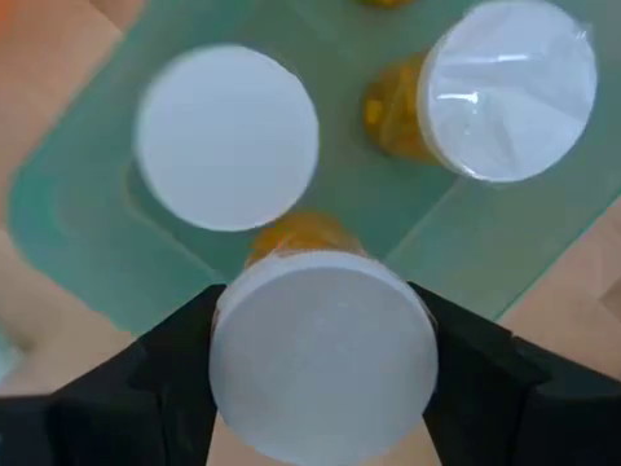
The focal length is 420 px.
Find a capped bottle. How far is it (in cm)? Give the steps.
Position in the image: (324, 348)
Edge pixels: (242, 438), (389, 270)
Apparent size = √((389 − 242)² + (438 − 270)²) = 223 px
Physical size ≈ 4.2 cm
Distance = focal length × physical size ÷ apparent size = 420 × 4.2 ÷ 223 = 7.9 cm
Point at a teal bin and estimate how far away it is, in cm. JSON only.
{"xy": [70, 206], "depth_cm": 17.3}
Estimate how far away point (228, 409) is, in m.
0.079
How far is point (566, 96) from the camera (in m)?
0.107
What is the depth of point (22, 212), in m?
0.172
